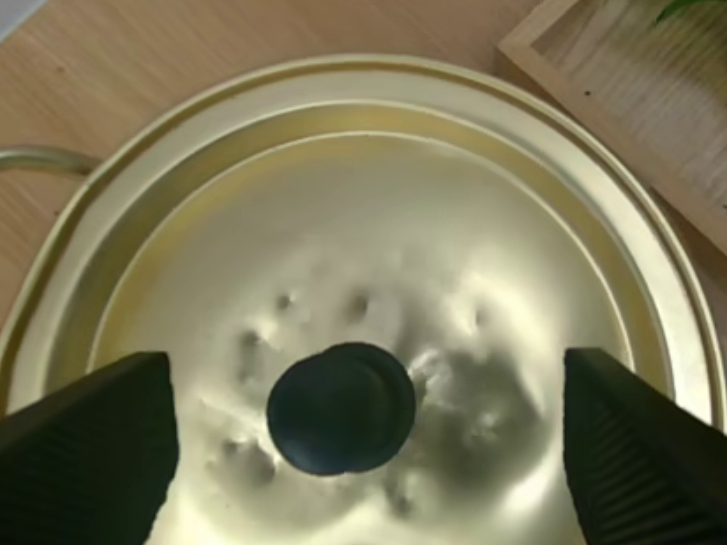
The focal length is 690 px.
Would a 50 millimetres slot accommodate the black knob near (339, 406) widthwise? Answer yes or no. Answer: yes
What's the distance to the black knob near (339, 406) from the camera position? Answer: about 5 inches
